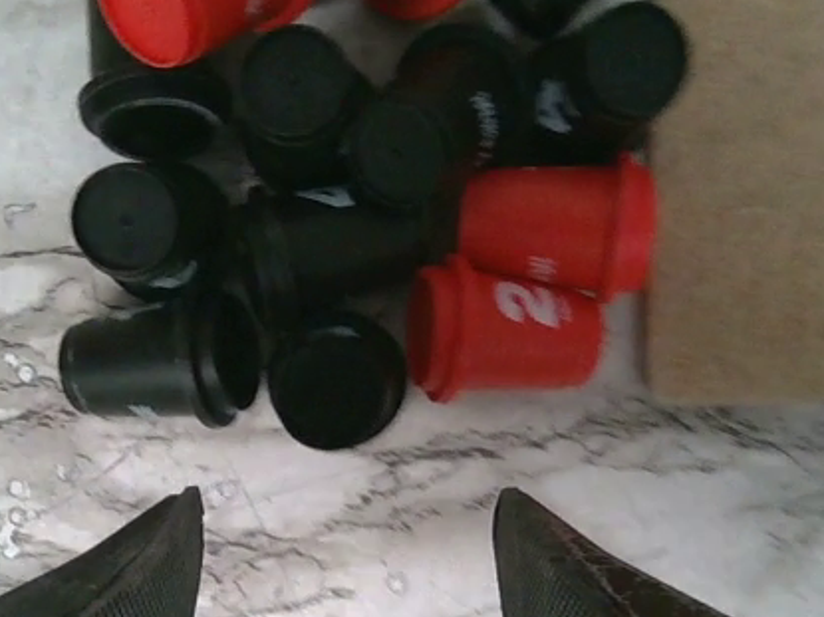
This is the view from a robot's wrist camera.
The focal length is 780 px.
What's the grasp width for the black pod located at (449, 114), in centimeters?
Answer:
Something like 2.9 centimeters.
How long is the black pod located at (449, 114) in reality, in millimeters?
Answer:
My estimate is 47 millimeters.
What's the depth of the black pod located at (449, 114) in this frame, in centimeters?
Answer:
Close to 16.7 centimeters.
